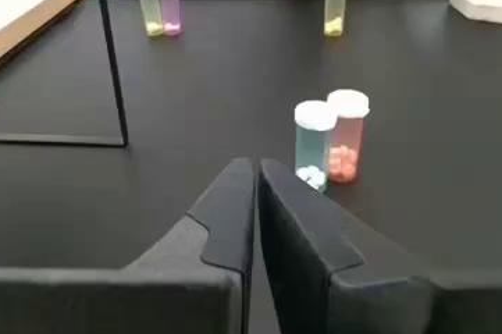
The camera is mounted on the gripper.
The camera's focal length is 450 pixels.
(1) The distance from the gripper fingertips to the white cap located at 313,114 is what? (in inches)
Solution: 7.6
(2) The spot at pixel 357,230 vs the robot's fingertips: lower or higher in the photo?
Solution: lower
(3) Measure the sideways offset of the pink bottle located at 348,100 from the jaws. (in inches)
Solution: 3.2 to the right
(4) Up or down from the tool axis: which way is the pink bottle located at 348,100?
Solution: down
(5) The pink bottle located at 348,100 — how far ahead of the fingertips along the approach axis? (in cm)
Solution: 19.3
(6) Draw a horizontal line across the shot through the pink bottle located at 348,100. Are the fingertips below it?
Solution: yes
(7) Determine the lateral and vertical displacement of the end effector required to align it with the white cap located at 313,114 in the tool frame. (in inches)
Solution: 2.2 to the right / 1.9 down
